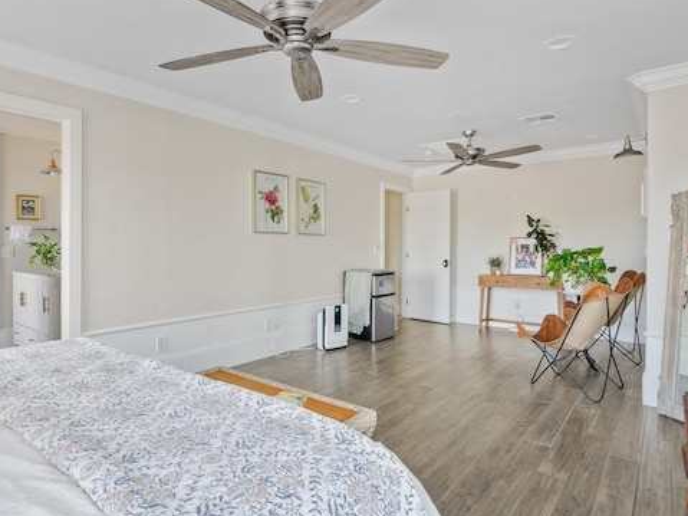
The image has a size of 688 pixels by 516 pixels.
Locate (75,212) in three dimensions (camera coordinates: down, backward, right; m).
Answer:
(-0.34, -3.09, -1.97)

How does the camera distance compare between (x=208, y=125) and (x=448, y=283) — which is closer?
(x=208, y=125)

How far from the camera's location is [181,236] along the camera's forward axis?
381 cm

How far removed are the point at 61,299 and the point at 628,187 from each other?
20.9 ft

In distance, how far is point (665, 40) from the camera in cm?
276

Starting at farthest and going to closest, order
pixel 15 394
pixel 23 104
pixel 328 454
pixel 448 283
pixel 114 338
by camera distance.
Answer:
pixel 448 283, pixel 114 338, pixel 23 104, pixel 15 394, pixel 328 454

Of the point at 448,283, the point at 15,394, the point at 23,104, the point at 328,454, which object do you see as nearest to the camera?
the point at 328,454

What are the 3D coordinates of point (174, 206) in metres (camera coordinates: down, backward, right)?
(-0.46, -3.75, -1.50)

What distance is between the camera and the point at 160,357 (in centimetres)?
366

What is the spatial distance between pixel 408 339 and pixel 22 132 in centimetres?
507

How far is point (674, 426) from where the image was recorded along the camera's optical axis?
119 inches

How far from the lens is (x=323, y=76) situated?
3.29 meters

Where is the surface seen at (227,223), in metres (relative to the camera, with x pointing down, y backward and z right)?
(-0.34, -4.23, -1.16)

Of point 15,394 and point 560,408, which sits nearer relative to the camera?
point 15,394

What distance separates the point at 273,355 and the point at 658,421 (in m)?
3.37

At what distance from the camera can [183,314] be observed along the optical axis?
3.84m

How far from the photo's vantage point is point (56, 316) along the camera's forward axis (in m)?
3.71

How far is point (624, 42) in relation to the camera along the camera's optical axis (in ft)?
9.09

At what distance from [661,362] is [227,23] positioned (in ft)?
12.6

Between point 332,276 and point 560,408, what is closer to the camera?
point 560,408

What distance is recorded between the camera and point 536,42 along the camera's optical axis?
9.05 ft

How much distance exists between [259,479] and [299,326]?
13.5 ft

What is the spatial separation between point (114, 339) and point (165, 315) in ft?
1.51
